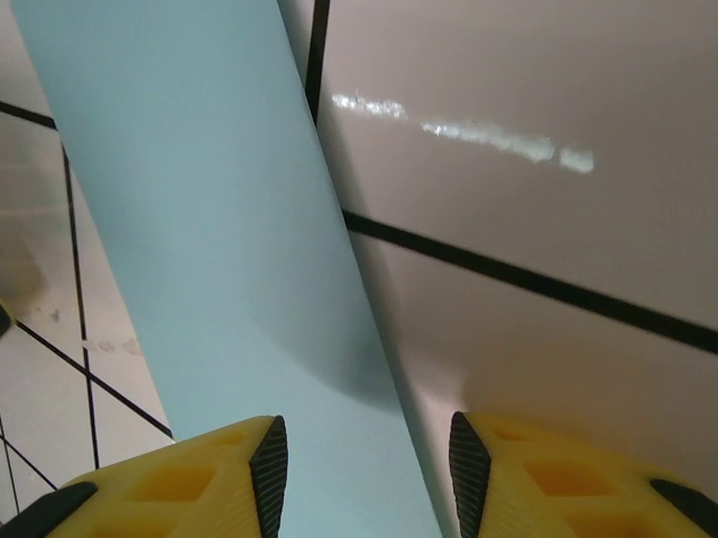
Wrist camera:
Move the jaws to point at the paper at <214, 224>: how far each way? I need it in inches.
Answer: Move the gripper 1.6 inches left and 1.2 inches up.
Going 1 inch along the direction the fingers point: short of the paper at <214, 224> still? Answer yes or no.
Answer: Yes.
